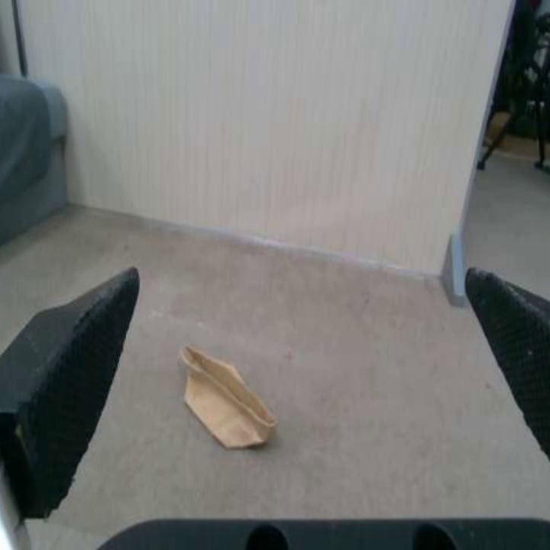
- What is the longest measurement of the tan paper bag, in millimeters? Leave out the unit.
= 204
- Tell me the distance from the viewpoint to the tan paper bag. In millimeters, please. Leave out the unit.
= 608
